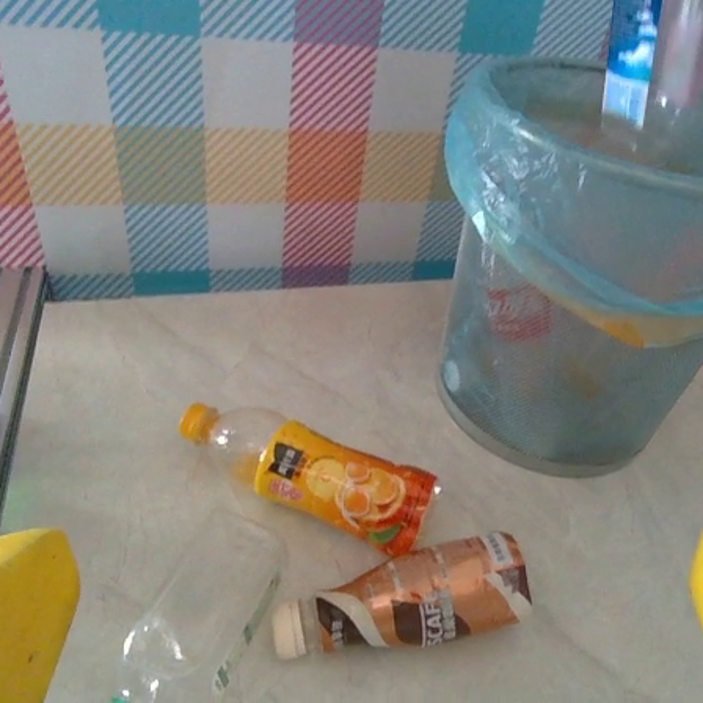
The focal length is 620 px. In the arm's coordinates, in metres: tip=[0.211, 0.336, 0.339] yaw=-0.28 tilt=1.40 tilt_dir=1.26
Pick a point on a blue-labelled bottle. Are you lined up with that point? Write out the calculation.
Blue-labelled bottle: at (637, 44)
Where the gripper would land if it went straight down: below the picture
Error right in the picture ≈ 0.152 m
Error up in the picture ≈ 0.339 m
Picture right, in the arm's axes = (cos(yaw), sin(yaw)) = (cos(-0.28), sin(-0.28)) = (0.961, -0.276)
Picture up, in the arm's axes = (-sin(yaw), cos(yaw)) = (0.276, 0.961)
Move = error right * picture right + error up * picture up = 0.152 * (0.961, -0.276) + 0.339 * (0.276, 0.961) = (0.240, 0.284) m
Target = tip + move = (0.211, 0.336) + (0.240, 0.284) = (0.451, 0.620) m
Distance to move = sqrt(0.240^2 + 0.284^2) = 0.372 m
Lined up (within 0.02 m)? 0.372 >= 0.02, so no
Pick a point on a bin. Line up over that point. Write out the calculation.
Bin: at (617, 344)
Where the gripper would land if it went straight down: below the picture
Error right in the picture ≈ 0.187 m
Error up in the picture ≈ 0.276 m
Picture right, in the arm's axes = (cos(yaw), sin(yaw)) = (cos(-0.28), sin(-0.28)) = (0.961, -0.276)
Picture up, in the arm's axes = (-sin(yaw), cos(yaw)) = (0.276, 0.961)
Move = error right * picture right + error up * picture up = 0.187 * (0.961, -0.276) + 0.276 * (0.276, 0.961) = (0.256, 0.214) m
Target = tip + move = (0.211, 0.336) + (0.256, 0.214) = (0.467, 0.550) m
Distance to move = sqrt(0.256^2 + 0.214^2) = 0.334 m
Already lined up (within 0.02 m)? 0.334 >= 0.02, so no
